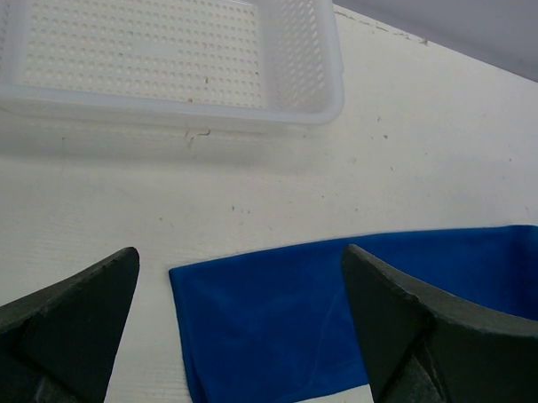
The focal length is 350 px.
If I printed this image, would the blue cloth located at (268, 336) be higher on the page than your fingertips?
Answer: No
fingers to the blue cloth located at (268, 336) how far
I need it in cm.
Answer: Roughly 23.1 cm
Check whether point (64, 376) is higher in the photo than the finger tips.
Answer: No
